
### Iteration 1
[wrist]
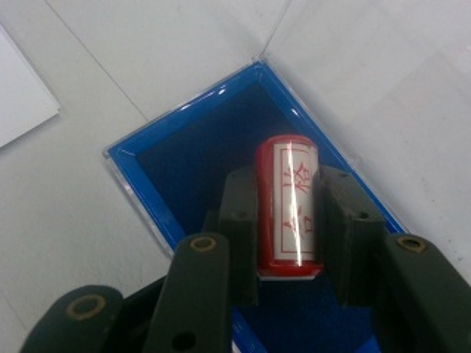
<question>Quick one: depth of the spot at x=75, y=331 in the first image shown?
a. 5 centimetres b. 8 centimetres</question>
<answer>a. 5 centimetres</answer>
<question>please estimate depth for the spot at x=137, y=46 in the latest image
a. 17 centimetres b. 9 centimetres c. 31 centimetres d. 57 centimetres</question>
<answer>a. 17 centimetres</answer>

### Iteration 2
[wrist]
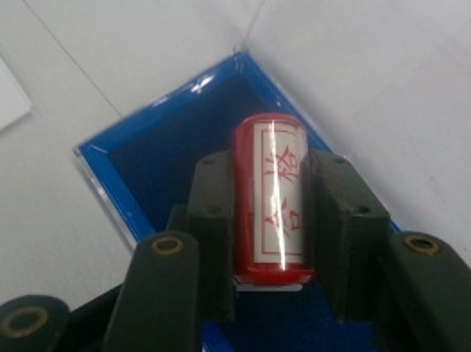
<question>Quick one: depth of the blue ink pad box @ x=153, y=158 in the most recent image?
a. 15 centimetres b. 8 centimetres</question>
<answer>a. 15 centimetres</answer>
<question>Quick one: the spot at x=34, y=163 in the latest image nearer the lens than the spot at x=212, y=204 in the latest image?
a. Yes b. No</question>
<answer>b. No</answer>
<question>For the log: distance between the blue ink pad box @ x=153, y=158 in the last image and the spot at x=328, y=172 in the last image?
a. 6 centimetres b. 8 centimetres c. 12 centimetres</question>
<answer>b. 8 centimetres</answer>
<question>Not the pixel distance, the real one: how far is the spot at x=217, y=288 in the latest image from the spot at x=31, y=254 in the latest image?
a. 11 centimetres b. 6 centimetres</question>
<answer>a. 11 centimetres</answer>
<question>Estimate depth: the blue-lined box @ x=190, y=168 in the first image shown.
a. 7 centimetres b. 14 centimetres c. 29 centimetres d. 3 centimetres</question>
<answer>b. 14 centimetres</answer>
